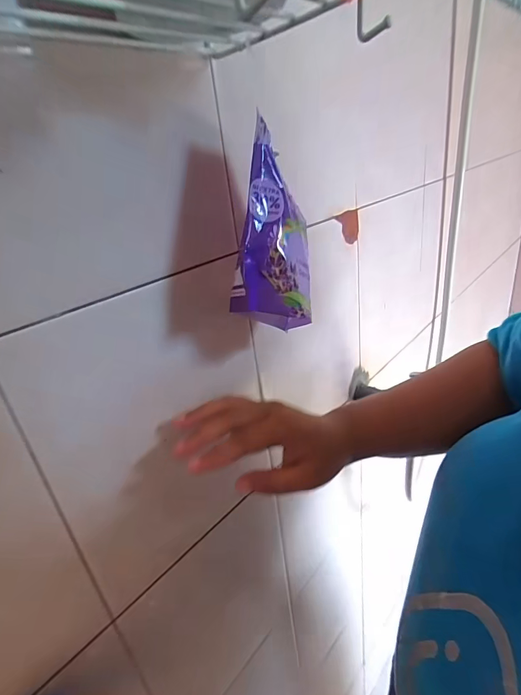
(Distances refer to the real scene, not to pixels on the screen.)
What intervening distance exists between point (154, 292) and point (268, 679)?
77.1 cm

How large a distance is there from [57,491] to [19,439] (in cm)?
5.4

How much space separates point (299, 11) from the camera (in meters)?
0.22

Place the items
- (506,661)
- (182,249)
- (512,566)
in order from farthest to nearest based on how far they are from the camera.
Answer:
(182,249) > (512,566) > (506,661)

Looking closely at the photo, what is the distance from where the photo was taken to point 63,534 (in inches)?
10.54

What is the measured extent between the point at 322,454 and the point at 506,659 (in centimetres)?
15.4

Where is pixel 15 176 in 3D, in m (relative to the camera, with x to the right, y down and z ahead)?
(-0.170, -0.118, 0.268)

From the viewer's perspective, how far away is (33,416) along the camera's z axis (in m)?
0.24

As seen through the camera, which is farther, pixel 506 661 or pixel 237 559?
pixel 237 559

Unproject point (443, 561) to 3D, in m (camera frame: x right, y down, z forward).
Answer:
(0.119, 0.139, 0.252)

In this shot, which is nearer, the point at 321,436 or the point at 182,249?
the point at 321,436

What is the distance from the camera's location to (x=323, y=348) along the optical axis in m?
0.48

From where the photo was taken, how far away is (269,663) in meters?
0.71

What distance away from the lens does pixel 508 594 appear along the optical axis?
20.4cm

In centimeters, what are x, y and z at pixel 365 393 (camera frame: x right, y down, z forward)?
(15.1, 6.6, 55.8)

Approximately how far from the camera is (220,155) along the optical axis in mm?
295

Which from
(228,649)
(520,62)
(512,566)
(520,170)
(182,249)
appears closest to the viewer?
(512,566)

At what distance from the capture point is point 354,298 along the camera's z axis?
48.8 centimetres

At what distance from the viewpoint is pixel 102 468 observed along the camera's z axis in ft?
0.93

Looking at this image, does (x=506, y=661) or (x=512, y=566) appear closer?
(x=506, y=661)

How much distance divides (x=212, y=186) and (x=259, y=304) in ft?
0.37

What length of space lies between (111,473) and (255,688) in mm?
657

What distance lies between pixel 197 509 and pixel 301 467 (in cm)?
12.7
